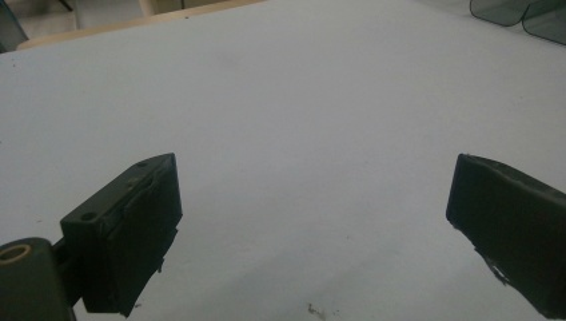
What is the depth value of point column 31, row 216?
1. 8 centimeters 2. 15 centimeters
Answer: 2
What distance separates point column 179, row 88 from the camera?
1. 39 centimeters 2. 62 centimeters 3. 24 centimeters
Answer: 3
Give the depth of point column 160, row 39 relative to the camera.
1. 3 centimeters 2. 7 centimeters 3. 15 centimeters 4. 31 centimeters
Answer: 4
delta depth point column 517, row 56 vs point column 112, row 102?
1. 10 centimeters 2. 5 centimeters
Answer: 2
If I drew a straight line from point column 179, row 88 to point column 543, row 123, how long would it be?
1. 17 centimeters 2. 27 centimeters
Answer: 2
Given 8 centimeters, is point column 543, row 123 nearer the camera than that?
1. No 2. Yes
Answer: 1
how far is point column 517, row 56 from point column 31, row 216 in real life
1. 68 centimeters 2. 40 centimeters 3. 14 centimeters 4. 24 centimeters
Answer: 2
